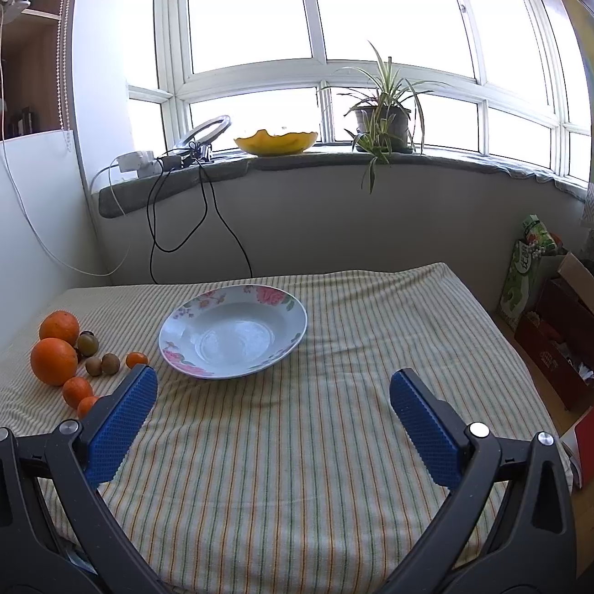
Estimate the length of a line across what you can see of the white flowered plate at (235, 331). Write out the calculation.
Physical size ≈ 17.5 cm
Edges: (160, 350), (306, 313)
Size in the image = √((306 − 160)² + (350 − 313)²) = 151 px
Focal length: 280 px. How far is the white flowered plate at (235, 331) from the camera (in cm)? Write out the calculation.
Distance from the camera = focal length × physical size / size in the image = 280 × 17.5 / 151 = 32.5 cm
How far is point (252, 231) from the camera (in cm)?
63.8
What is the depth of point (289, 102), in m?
1.134
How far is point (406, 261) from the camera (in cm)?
63.7
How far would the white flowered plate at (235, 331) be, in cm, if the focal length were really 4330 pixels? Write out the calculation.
Distance from the camera = focal length × physical size / size in the image = 4330 × 17.5 / 151 = 501.8 cm
